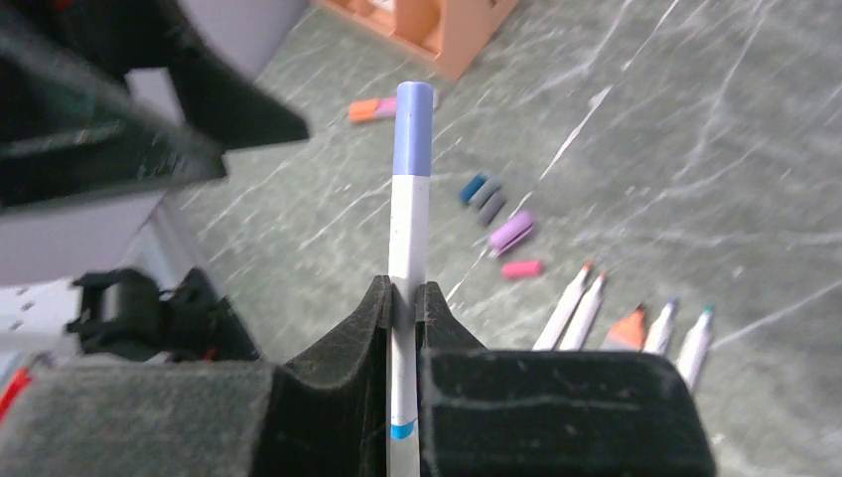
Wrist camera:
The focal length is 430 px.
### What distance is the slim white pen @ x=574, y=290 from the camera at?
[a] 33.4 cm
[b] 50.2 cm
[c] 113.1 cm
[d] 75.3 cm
[a]

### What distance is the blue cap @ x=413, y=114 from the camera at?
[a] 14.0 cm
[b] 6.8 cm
[a]

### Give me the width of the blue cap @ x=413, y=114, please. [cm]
1.2 cm.

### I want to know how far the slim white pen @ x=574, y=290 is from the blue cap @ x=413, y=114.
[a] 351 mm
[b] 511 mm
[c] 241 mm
[c]

